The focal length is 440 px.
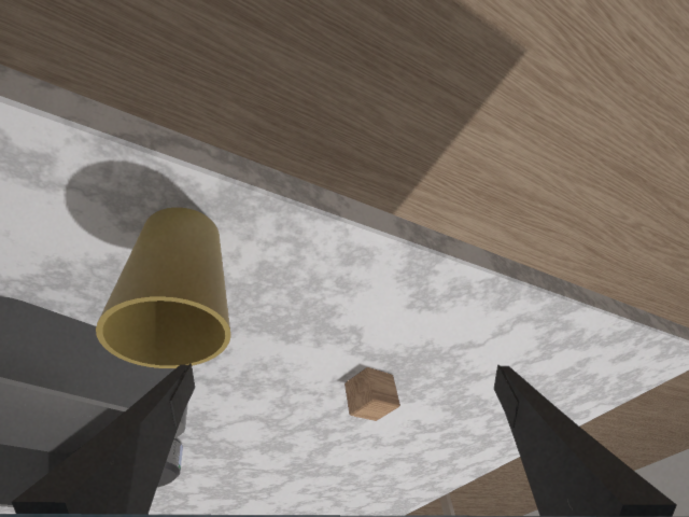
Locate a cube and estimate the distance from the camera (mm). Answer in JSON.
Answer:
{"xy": [371, 394], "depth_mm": 419}

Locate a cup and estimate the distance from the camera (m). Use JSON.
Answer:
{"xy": [170, 274], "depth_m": 0.219}

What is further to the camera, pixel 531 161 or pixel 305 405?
pixel 531 161

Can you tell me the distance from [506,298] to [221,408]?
31.0 centimetres

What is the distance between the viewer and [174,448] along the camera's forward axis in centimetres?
48.5

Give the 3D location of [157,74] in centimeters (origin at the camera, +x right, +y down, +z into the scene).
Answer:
(-37.0, -36.4, 86.6)

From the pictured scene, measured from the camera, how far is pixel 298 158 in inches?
41.44

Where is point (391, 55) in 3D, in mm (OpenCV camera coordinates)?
(97, -420, 903)

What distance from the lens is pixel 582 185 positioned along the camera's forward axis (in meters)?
1.252

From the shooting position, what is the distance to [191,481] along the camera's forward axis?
60.7 cm

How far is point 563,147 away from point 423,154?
0.378m

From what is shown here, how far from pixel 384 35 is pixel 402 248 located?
706 millimetres

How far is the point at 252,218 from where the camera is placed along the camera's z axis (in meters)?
0.279

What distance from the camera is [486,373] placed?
0.490 metres

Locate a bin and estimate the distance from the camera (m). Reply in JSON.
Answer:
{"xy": [64, 371], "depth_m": 0.299}

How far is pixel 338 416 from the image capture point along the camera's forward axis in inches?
20.38

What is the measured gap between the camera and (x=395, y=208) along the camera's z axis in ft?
3.981

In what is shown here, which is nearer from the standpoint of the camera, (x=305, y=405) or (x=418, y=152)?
(x=305, y=405)

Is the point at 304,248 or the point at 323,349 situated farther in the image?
the point at 323,349

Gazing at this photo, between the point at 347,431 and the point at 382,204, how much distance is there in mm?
746
